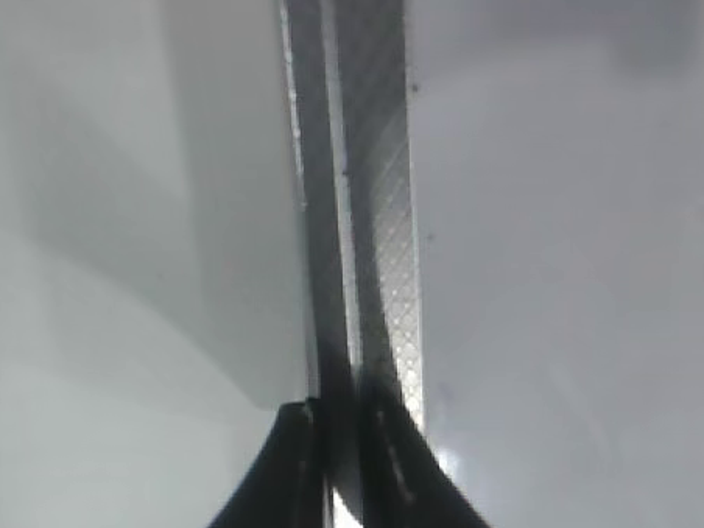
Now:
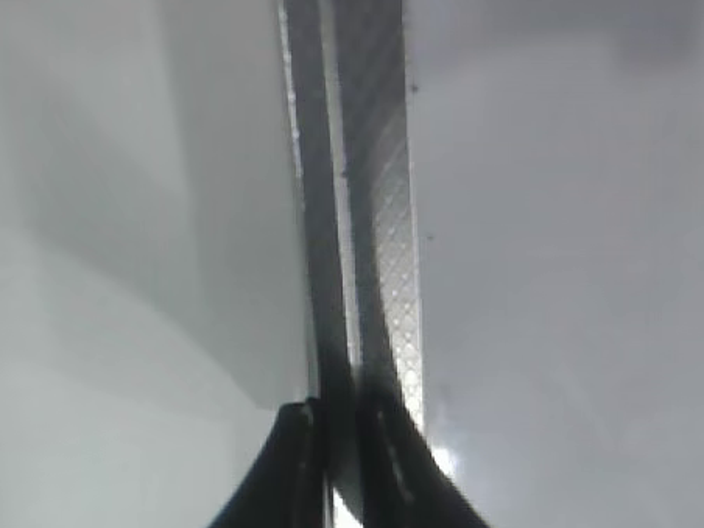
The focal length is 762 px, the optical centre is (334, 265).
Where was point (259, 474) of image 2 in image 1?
on the gripper
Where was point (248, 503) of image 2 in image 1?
on the gripper
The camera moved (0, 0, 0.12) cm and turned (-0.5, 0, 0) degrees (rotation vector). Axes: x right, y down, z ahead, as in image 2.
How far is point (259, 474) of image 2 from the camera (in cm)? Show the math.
Same point in image 1: it moves with the camera, so can't triangulate
Estimated depth ≈ 9.4 cm
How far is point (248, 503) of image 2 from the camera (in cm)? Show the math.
Same point in image 1: it moves with the camera, so can't triangulate
Estimated depth ≈ 8.8 cm
